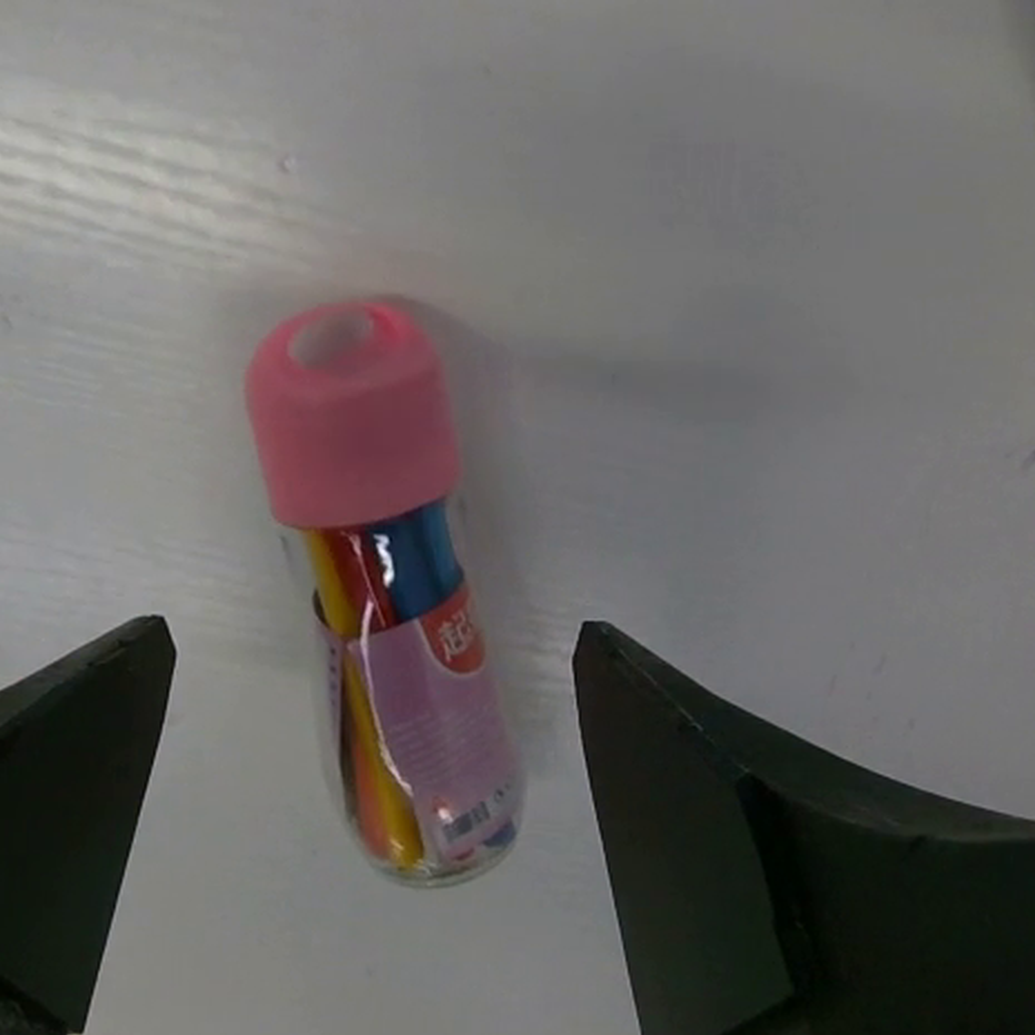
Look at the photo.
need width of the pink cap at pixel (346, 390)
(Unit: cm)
4.1 centimetres
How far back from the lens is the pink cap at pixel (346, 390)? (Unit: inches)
6.9 inches
